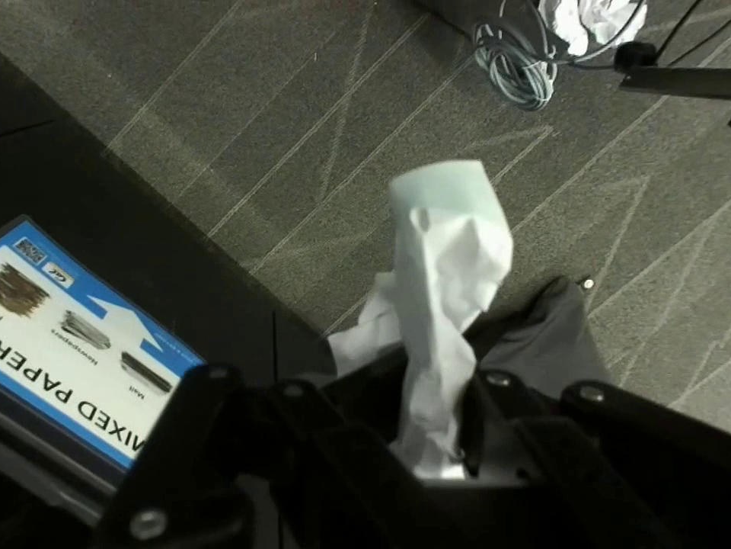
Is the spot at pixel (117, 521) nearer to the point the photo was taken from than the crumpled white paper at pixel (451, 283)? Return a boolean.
True
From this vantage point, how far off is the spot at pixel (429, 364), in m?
Approximately 0.128 metres
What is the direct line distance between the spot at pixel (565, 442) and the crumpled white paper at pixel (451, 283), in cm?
Approximately 4.3 centimetres
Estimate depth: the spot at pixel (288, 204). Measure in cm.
Approximately 101.5 centimetres
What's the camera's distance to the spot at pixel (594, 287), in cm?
Approximately 119.3 centimetres
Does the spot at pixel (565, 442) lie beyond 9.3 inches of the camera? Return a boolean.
False
